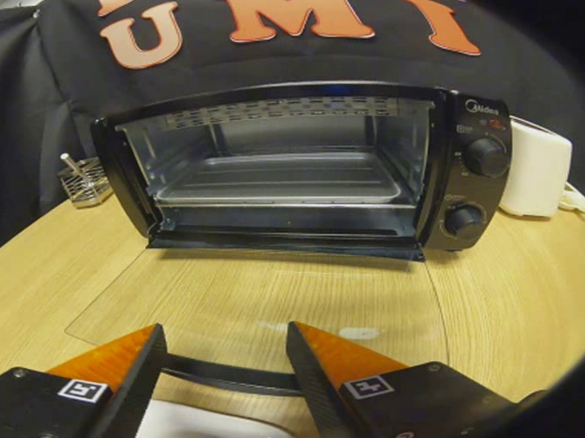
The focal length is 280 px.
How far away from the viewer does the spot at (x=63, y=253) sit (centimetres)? Approximately 35 centimetres.
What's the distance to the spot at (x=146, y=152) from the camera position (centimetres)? The depth is 28 centimetres.
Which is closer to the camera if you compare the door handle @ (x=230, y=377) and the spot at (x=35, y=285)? The door handle @ (x=230, y=377) is the nearer one.
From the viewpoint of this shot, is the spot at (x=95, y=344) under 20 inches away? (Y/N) Y
